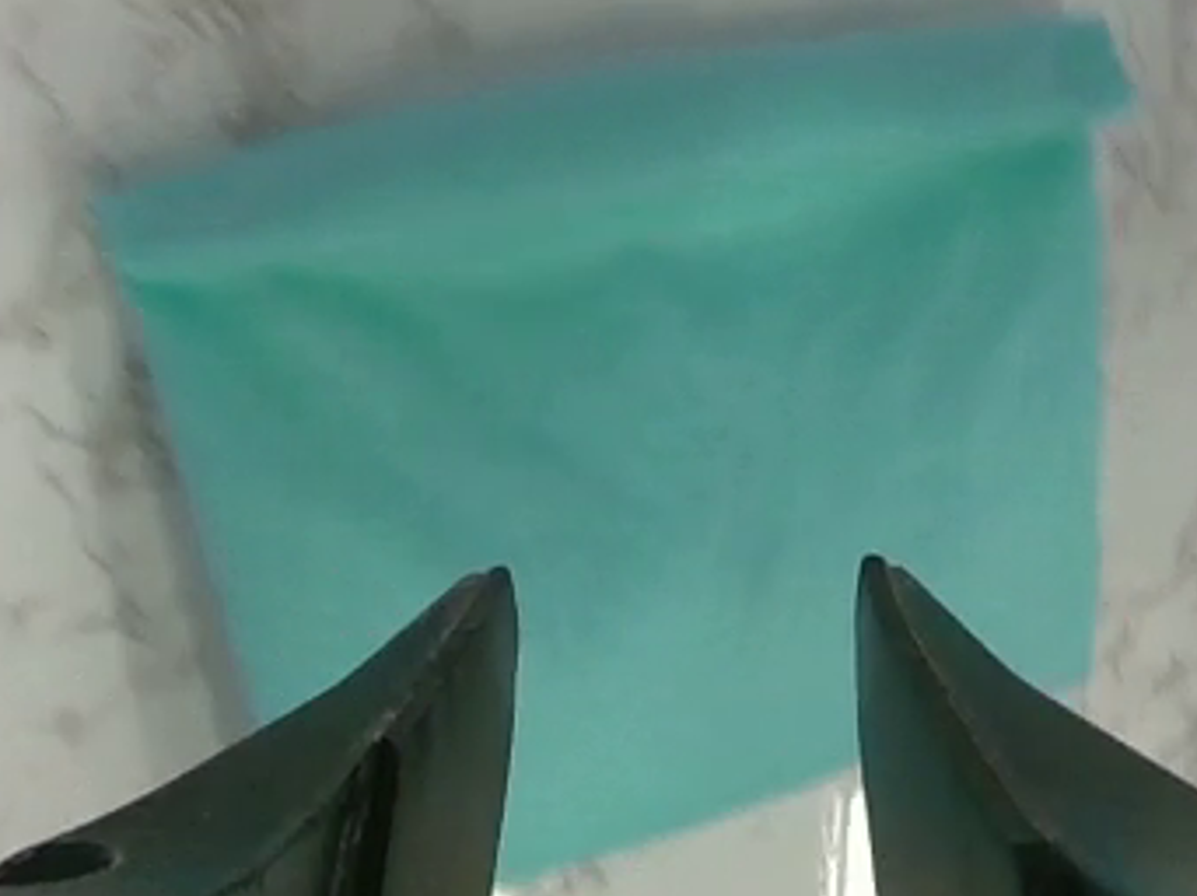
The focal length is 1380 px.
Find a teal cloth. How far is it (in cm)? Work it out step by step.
Location: (680, 334)
Edges: (211, 569), (1096, 292)
Span in the image = √((1096 − 211)² + (569 − 292)²) = 927 px
Real span ≈ 23.1 cm
Depth = focal length × real span ÷ span in the image = 1380 × 23.1 ÷ 927 = 34.4 cm
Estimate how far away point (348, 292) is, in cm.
28.5
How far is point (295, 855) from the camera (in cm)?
7.4
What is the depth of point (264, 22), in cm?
28.1
